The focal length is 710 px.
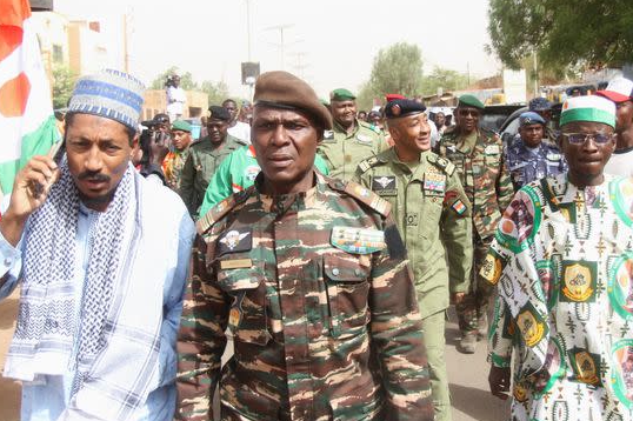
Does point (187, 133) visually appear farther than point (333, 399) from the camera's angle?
Yes

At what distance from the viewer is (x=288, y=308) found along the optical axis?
207cm

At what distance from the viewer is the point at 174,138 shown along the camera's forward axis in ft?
33.5

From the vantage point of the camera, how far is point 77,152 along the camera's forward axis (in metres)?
2.30

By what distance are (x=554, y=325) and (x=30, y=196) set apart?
6.36ft

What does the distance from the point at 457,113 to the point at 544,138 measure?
3.83 ft

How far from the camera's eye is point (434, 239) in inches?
161

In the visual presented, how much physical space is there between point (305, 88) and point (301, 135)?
0.47ft

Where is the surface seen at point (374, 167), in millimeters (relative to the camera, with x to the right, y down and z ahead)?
(350, -257, 4258)

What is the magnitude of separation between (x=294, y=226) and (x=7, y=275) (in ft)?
3.30

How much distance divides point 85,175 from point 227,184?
2737 millimetres

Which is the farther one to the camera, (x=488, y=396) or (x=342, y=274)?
(x=488, y=396)

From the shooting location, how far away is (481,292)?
6.28 m

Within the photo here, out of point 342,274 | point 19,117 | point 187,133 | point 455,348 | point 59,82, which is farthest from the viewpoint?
point 59,82

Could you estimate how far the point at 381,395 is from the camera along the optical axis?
2211 mm

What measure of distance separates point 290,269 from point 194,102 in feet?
208

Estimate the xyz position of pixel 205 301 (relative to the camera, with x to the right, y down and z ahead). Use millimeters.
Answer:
(-334, 274, 2193)

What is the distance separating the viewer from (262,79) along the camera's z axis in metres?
2.20

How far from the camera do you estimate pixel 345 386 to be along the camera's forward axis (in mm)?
2105

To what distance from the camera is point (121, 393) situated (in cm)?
220

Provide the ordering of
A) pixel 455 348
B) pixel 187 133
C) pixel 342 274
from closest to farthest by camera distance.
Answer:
pixel 342 274 < pixel 455 348 < pixel 187 133

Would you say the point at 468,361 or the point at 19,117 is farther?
the point at 468,361

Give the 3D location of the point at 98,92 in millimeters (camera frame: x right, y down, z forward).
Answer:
(-701, -381, 2319)
